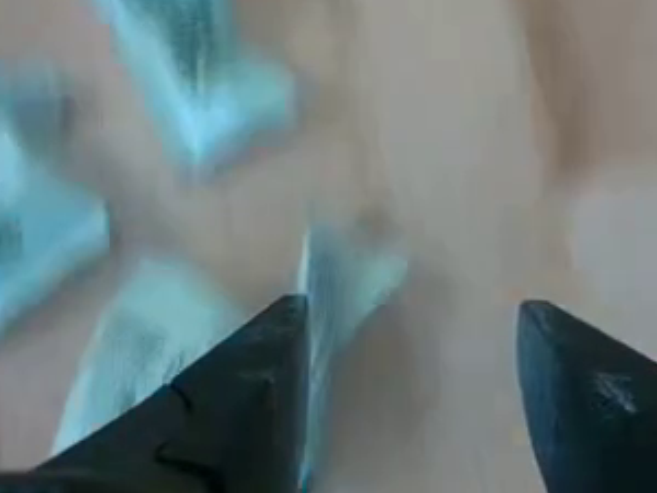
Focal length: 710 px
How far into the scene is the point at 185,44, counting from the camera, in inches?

Approximately 5.8 in.

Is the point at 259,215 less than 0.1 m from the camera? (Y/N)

N.

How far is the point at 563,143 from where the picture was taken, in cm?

Approximately 15.8 cm.

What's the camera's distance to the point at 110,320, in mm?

Approximately 142 mm.

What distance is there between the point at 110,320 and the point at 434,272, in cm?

Approximately 6.6 cm.

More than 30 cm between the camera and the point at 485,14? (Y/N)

N.

